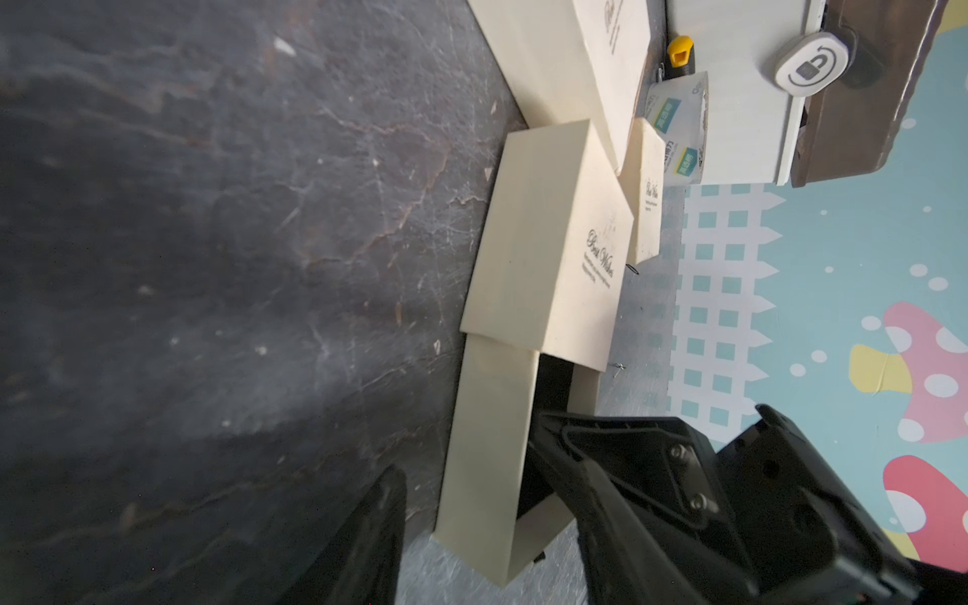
Lateral shift needed to align the end effector with the jewelry box at pixel (544, 247)?
right: 0.8 inches
How far to go forward till I'm level with the jewelry box at pixel (544, 247)?
2.1 inches
vertical distance from gripper axis to the jewelry box at pixel (544, 247) (tool frame)?
up: 1.8 inches
